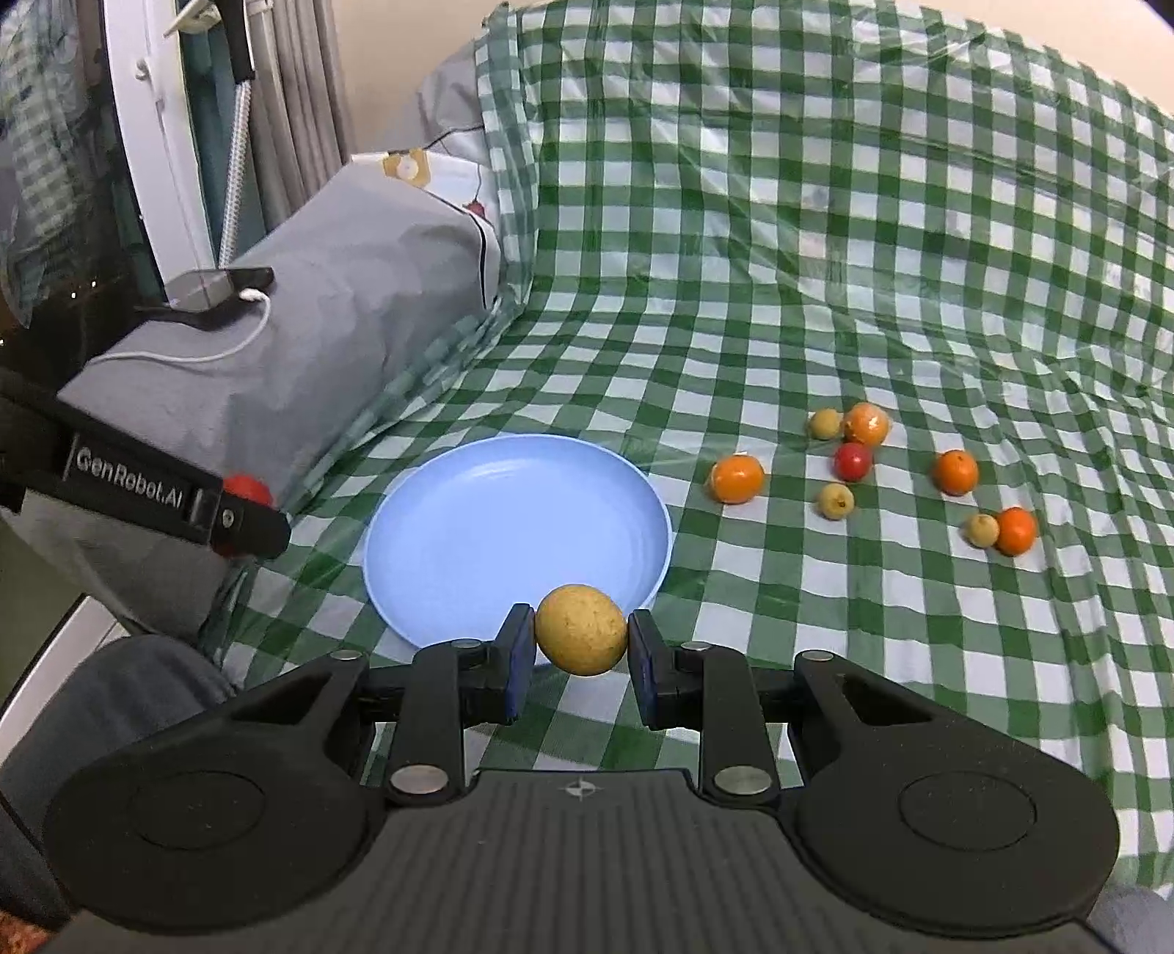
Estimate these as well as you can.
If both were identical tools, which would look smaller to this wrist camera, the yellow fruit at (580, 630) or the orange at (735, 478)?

the orange

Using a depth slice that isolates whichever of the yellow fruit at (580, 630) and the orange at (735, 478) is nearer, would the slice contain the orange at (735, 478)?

no

